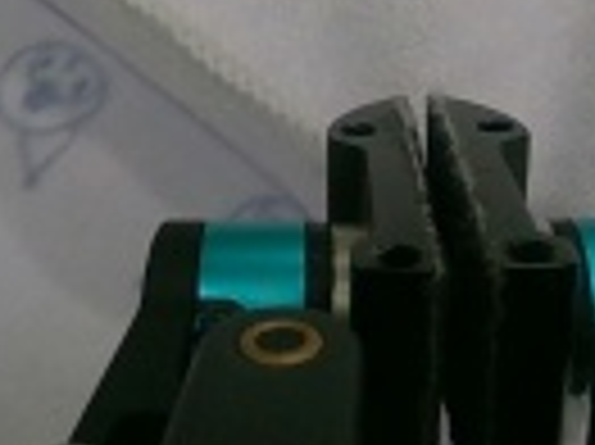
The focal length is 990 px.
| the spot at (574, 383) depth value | 82 mm. |
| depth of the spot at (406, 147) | 100 mm. |
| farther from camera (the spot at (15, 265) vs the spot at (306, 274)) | The spot at (15, 265). |
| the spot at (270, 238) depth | 85 mm. |
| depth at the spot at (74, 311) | 134 mm. |
